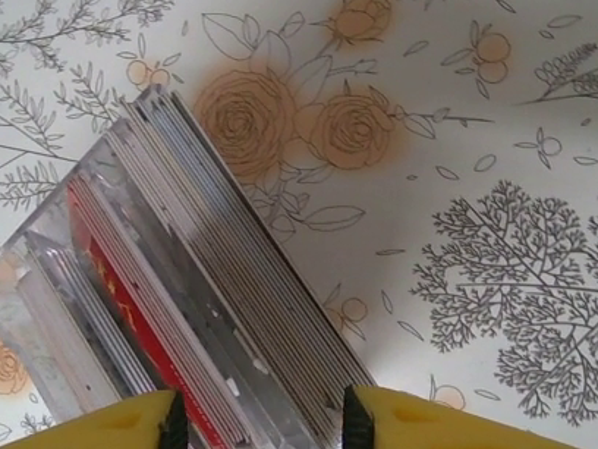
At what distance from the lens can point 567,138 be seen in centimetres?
18.4

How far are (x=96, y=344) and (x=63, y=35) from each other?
13.7cm

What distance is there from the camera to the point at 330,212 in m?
0.20

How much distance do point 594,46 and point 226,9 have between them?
0.12m

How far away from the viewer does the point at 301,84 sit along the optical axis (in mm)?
204

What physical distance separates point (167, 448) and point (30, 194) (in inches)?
7.19

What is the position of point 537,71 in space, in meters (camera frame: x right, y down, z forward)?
(0.076, -0.049, 0.186)

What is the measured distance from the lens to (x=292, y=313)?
130 mm

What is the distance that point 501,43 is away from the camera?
0.19 metres

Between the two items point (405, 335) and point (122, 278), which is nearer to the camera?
point (122, 278)

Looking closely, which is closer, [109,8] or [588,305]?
[588,305]

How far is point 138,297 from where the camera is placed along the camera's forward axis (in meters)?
0.14

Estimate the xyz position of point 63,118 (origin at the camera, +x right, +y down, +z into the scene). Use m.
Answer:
(-0.097, -0.044, 0.227)

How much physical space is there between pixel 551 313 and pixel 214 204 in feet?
0.39

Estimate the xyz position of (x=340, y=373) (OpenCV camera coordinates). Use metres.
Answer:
(0.009, 0.034, 0.133)

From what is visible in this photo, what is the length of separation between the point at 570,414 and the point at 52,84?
8.83 inches

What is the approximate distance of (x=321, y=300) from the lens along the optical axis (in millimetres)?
203

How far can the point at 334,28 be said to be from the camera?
0.657 feet

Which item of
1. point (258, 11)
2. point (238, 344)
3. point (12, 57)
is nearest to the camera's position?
point (238, 344)

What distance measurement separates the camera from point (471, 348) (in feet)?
0.63

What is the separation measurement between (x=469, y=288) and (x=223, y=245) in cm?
9.7

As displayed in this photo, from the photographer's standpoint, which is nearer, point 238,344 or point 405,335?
point 238,344

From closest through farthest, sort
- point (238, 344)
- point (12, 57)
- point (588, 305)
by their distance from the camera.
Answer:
point (238, 344)
point (588, 305)
point (12, 57)
